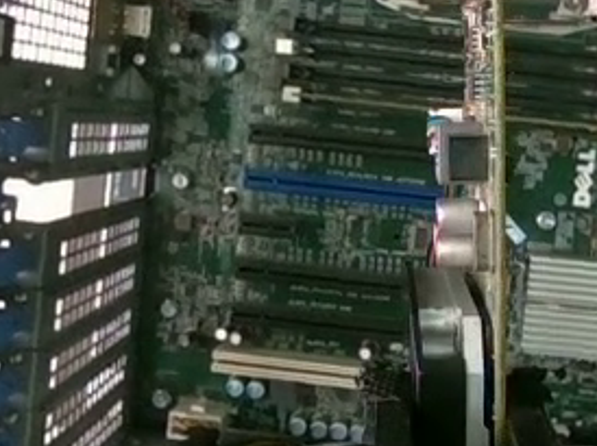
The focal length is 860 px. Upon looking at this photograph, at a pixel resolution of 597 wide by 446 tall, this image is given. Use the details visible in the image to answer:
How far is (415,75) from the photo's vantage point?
1.228 feet

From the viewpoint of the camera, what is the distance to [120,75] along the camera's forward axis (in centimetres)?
37.9

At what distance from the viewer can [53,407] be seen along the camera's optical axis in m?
0.321

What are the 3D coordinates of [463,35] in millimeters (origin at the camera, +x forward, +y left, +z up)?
(369, -73, 83)

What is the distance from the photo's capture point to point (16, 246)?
0.294m

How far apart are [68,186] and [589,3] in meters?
0.223

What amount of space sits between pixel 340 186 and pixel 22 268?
0.473 ft

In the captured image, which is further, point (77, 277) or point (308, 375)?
point (308, 375)

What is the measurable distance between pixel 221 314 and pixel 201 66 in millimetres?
113

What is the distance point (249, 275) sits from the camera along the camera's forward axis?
0.396 meters

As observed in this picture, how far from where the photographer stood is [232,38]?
1.239 feet

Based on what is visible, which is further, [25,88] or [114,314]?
[114,314]

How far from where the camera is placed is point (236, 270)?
0.397m

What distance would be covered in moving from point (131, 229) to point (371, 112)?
0.115m

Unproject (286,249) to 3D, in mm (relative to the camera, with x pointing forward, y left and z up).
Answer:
(394, 4, -11)

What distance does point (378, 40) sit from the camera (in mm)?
375

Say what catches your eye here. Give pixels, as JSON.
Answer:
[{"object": "gpu", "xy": [463, 244]}]

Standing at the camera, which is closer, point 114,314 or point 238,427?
point 114,314
